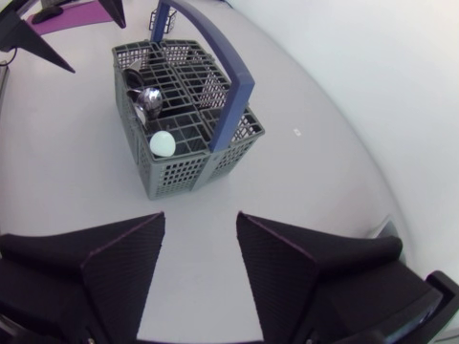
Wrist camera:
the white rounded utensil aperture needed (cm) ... 2.4
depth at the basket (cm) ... 24.5
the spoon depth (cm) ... 21.1
